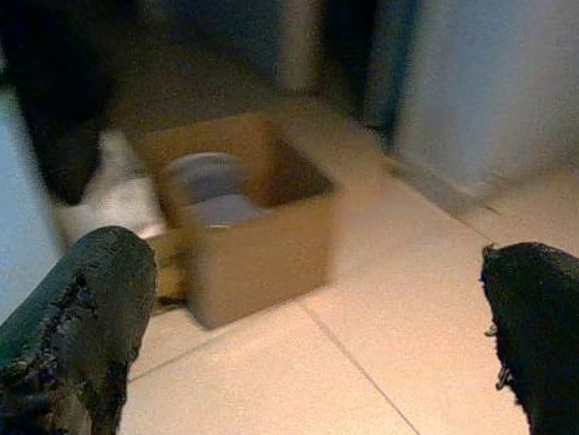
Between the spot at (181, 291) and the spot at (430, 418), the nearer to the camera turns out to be the spot at (430, 418).
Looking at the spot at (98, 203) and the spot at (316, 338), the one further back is the spot at (316, 338).
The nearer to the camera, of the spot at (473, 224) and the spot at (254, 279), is the spot at (254, 279).
